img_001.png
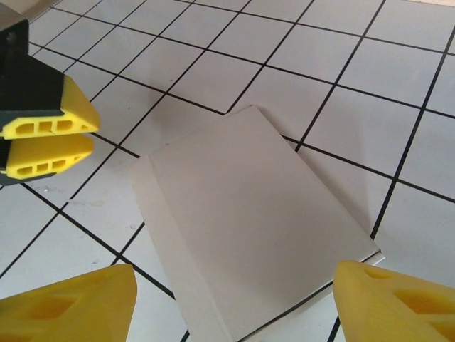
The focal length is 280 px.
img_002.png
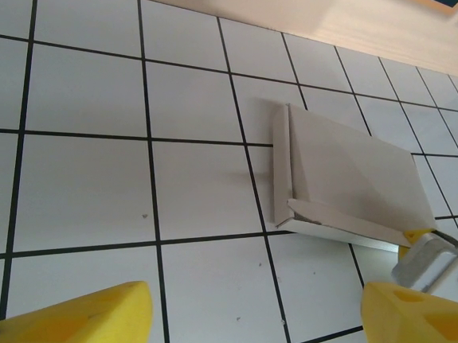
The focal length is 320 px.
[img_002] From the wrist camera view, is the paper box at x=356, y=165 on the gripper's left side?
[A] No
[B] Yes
[A]
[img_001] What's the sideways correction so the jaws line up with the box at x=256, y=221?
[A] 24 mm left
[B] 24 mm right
[B]
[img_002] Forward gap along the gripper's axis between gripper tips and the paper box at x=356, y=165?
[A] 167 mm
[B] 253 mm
[B]
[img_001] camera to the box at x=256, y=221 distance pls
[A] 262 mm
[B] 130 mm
[A]
